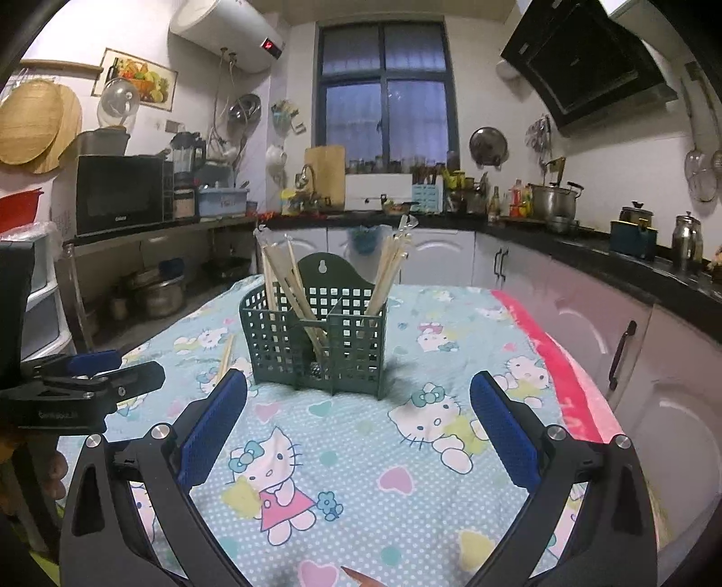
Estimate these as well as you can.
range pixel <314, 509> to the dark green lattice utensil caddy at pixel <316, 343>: 7.5 inches
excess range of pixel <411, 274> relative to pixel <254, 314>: 46.5 inches
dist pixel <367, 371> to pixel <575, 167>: 61.8 inches
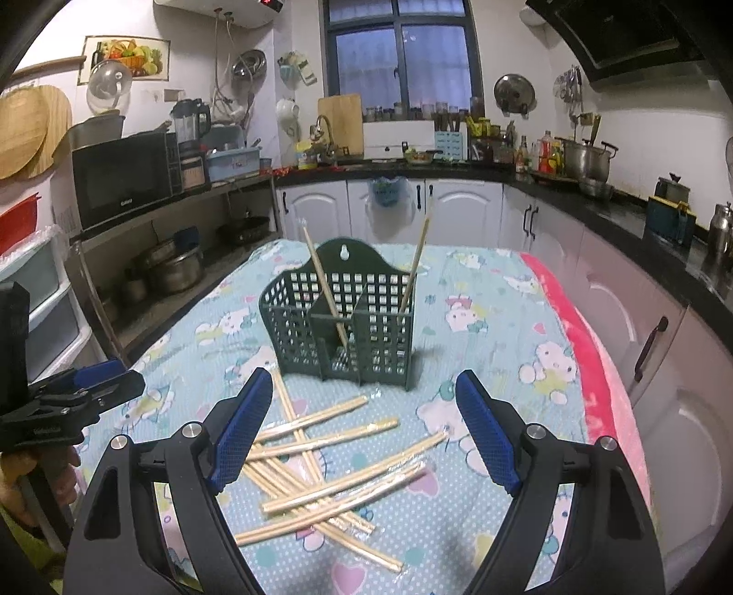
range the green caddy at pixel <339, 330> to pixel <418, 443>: 5.9 inches
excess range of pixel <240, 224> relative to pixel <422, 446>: 48.1 inches
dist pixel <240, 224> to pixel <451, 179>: 46.5 inches
